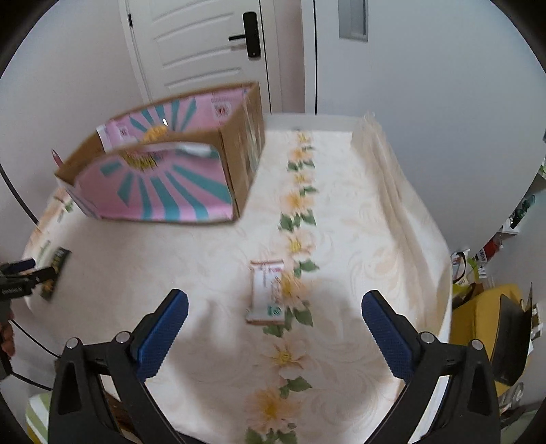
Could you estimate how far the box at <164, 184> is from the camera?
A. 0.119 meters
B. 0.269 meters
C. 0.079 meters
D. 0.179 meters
D.
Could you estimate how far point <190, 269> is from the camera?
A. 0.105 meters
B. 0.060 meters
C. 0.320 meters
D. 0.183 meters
D.
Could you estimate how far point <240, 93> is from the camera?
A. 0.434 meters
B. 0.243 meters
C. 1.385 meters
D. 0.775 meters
B.
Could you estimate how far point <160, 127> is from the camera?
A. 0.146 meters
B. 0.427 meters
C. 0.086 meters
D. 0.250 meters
D.
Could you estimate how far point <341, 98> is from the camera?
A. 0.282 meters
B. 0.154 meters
A.
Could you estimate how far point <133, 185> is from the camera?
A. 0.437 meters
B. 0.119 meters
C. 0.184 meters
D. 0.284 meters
C.
